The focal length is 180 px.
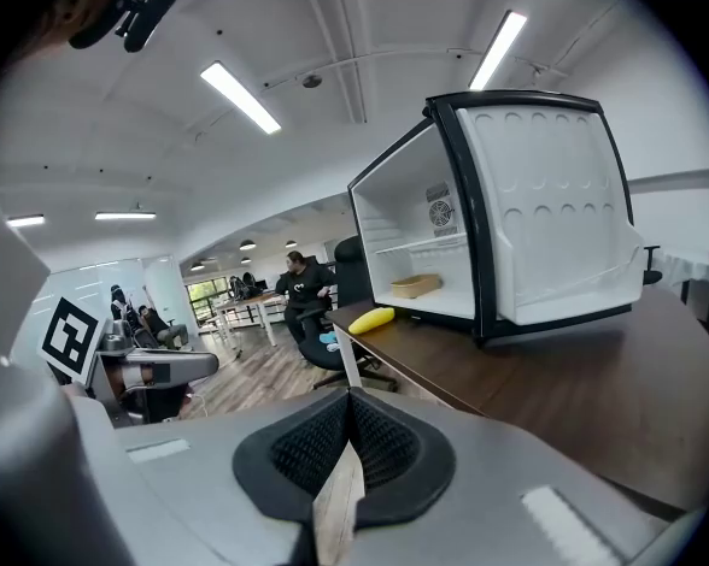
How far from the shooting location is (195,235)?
11.087 feet

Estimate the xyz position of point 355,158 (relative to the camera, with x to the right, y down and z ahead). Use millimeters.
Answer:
(19, -2173, 2857)

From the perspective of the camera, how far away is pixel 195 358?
14.2 cm

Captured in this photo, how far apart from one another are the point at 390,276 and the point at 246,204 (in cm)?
366.7

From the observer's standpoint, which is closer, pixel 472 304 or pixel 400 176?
pixel 472 304

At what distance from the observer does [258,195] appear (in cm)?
308.1

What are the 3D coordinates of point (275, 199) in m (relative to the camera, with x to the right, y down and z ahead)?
(-1.458, -1.577, 3.098)

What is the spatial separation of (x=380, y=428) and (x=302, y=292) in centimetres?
216.8

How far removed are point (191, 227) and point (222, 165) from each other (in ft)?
5.433

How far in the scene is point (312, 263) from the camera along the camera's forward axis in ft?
7.670

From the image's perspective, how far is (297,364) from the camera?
73.53 inches

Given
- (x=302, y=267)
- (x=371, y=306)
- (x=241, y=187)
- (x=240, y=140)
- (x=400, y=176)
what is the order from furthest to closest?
(x=241, y=187), (x=240, y=140), (x=302, y=267), (x=371, y=306), (x=400, y=176)

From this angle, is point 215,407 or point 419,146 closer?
point 419,146

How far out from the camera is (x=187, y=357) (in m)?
0.137

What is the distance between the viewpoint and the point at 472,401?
7.95 inches

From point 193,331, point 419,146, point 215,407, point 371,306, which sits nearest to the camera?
point 419,146

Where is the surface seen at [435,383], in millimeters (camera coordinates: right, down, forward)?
(135, 164, 262)

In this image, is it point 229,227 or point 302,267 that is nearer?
point 302,267

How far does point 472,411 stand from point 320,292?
2070 millimetres

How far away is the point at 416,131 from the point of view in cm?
34.0

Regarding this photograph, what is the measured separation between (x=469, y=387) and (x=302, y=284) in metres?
2.098

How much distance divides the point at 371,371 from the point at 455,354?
1182 mm

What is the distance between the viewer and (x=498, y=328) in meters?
0.281
